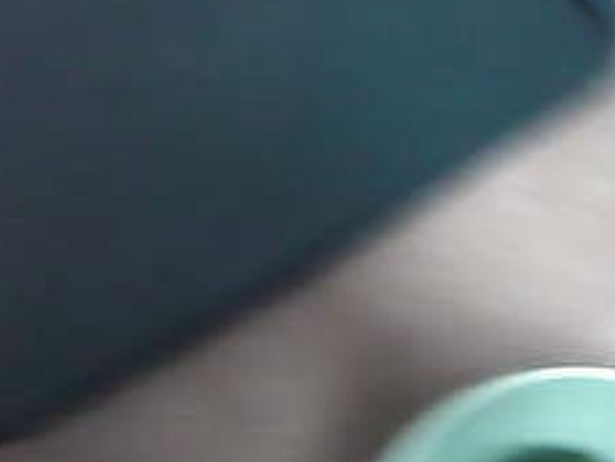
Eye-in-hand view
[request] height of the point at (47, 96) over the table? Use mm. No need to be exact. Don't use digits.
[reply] zero millimetres
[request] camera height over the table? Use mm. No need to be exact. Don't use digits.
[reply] three hundred fifty-seven millimetres
